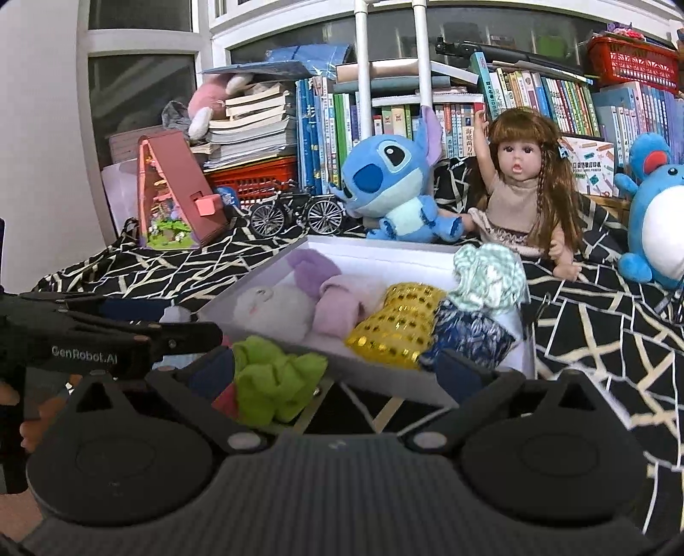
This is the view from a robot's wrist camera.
**How much distance separates the camera from the surface at [297, 188] (millimetres)? Just the number.**
607

**Along the optical axis, what's the offset from the surface at [546, 388] to the surface at [172, 103] (millimetres)? Just the number.**
629

**From where the camera stands, is the surface at [558, 176] or the surface at [256, 328] closer?**
surface at [256, 328]

**Tell me the distance from the viewpoint to the surface at [396, 130]. (Unit: millimetres) Just the number.**
545

**How far from the camera would you say the surface at [260, 334] is (millimetres)? Just the number.**
261

**Can you estimate how far the surface at [546, 388] is from the surface at [256, 328] (millimetres)? Just the number.**
239

